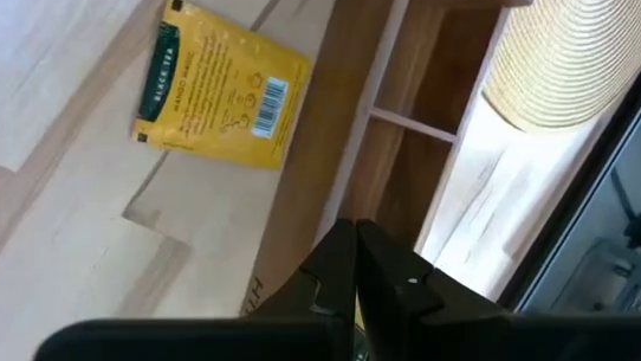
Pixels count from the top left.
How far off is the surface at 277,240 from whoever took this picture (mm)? 216 mm
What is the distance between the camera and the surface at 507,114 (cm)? 30.9 cm
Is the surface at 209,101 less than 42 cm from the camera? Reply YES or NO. YES
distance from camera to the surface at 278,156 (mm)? 217 mm
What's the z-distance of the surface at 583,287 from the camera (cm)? 243.8 cm
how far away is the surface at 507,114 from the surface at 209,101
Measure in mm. 241 mm
